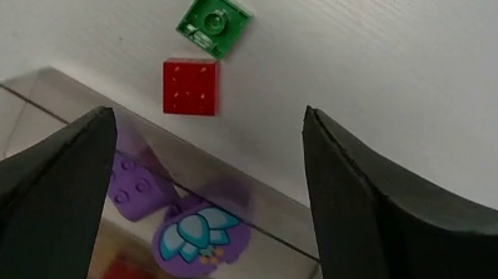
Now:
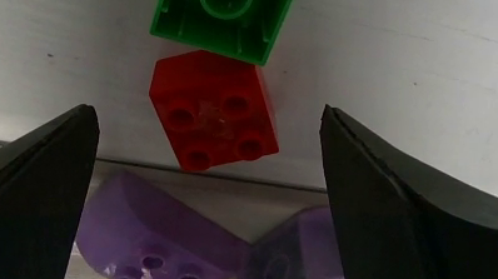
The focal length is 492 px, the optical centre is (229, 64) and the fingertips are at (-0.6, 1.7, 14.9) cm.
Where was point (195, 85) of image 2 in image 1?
[183, 69]
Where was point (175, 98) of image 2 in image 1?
[172, 74]
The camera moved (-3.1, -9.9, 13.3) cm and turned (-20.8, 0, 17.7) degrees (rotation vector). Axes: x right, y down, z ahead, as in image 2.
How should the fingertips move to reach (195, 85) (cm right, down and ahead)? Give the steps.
Match in image 1: (183, 69)
Lens distortion: small
With the camera's turn undone = (183, 69) rotated by (20.8, 0, -17.7) degrees = (155, -99)
Disparity in y = -99 - 85 = -184 px
Pixels from centre = -99 - 64 = -163 px
Depth = (focal length × move down - pixels from centre × move ahead) / disparity = (492 × (-9.9) - (-163) × 13.3) / (-184) = (-4870.8 - (-2167.9)) / (-184) = -2702.9 / (-184) = 14.7 cm
Right of the camera = (x - centre x) × depth / focal length = (195 - 229) × 14.7 / 492 = -1.0 cm
Down from the camera = (y - centre y) × depth / focal length = (85 - 64) × 14.7 / 492 = 0.6 cm
Offset = (right, down, depth) - fingertips = (-1.0, 0.6, 14.7) - (-0.6, 1.7, 14.9) = (-0.4, -1.1, -0.2) cm
Between the fingers? maybe
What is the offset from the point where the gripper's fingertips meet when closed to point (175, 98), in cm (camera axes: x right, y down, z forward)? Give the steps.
Match in image 1: (172, 74)
Lens distortion: small
With the camera's turn undone = (172, 74) rotated by (20.8, 0, -17.7) degrees = (146, -90)
Disparity in y = -90 - 98 = -188 px
Pixels from centre = -90 - 64 = -154 px
Depth = (focal length × move down - pixels from centre × move ahead) / disparity = (492 × (-9.9) - (-154) × 13.3) / (-188) = (-4870.8 - (-2048.2)) / (-188) = -2822.6 / (-188) = 15.0 cm
Right of the camera = (x - centre x) × depth / focal length = (175 - 229) × 15.0 / 492 = -1.6 cm
Down from the camera = (y - centre y) × depth / focal length = (98 - 64) × 15.0 / 492 = 1.0 cm
Offset = (right, down, depth) - fingertips = (-1.6, 1.0, 15.0) - (-0.6, 1.7, 14.9) = (-1.0, -0.7, 0.1) cm
Between the fingers? maybe
